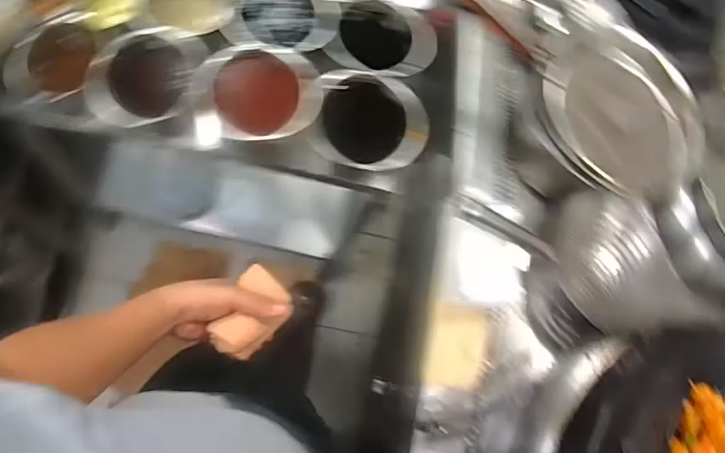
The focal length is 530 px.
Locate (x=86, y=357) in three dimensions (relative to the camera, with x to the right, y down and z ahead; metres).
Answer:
(-0.246, 0.119, 0.416)

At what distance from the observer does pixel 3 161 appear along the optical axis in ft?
2.834

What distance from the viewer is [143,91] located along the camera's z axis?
0.688m

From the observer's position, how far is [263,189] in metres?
1.176

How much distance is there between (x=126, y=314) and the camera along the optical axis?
0.470 meters

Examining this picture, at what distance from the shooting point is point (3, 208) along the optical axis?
0.941 metres

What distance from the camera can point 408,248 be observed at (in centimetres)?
120.8

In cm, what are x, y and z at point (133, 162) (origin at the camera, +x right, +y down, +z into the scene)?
(-47.1, -13.7, 100.8)

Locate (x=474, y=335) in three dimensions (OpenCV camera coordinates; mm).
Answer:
(168, 157, 748)

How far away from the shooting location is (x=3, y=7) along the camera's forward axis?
681mm

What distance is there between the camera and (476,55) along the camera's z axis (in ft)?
3.060

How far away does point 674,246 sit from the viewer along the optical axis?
2.984 ft

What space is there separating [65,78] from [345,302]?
1.057 m

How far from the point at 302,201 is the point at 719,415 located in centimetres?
102.6
